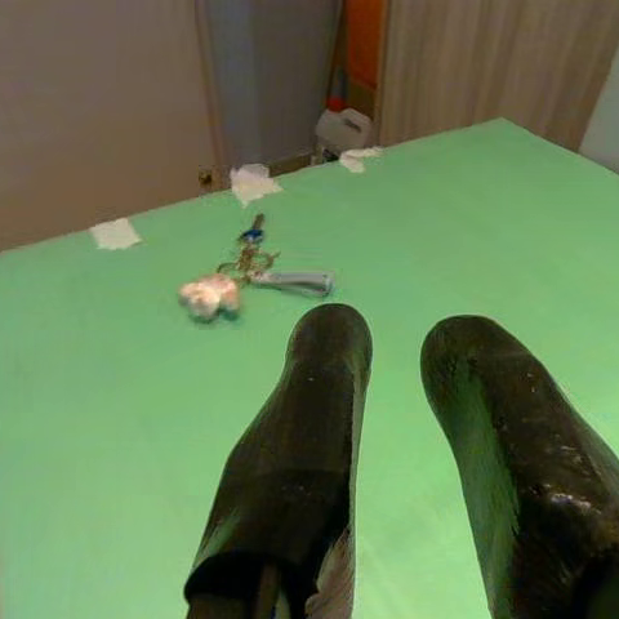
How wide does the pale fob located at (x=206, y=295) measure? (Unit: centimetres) 3.9 centimetres, roughly.
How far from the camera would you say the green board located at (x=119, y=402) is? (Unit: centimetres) It's 33.0 centimetres away.
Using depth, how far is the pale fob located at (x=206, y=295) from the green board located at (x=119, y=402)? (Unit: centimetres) It comes to 9.3 centimetres.
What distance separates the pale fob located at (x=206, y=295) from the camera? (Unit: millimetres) Around 375 millimetres.
